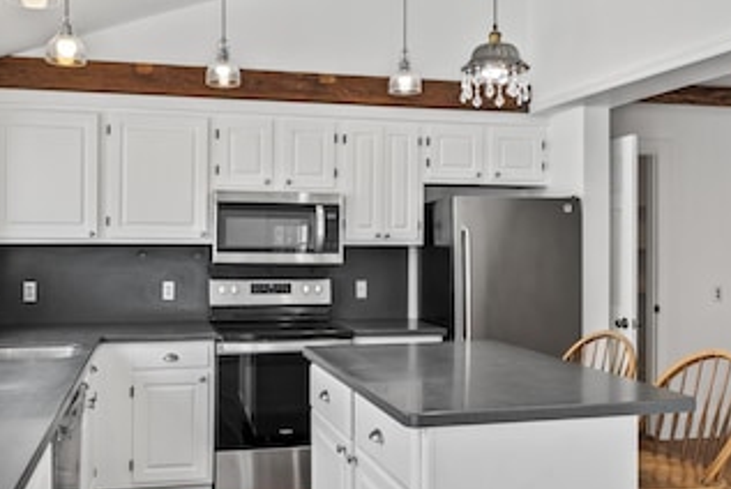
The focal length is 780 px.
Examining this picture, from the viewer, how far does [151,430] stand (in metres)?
3.86

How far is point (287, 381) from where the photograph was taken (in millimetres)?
4044

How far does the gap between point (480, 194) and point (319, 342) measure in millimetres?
1326

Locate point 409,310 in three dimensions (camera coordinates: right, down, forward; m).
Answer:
(0.26, 0.41, 4.91)

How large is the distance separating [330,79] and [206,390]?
1.89 metres

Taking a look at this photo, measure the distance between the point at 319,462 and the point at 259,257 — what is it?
1.46 metres

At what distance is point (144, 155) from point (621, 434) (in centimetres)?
290

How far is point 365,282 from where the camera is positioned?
4.82 m

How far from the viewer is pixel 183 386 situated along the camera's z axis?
3.91 metres

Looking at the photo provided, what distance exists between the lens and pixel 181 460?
154 inches

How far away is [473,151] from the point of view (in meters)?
4.68

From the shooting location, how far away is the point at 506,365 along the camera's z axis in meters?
2.78

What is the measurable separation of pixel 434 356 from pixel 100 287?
2.27 m

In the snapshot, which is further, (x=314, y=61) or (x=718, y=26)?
(x=314, y=61)

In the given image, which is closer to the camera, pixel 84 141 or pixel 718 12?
pixel 718 12

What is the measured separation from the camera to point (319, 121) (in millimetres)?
4434

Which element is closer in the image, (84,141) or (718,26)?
(718,26)

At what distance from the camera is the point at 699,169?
5.64m

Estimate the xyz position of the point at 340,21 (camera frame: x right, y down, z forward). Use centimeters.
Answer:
(-16, -131, 457)

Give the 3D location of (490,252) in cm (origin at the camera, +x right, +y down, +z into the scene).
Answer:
(66, 4, 425)

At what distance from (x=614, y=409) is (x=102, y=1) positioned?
3.00m
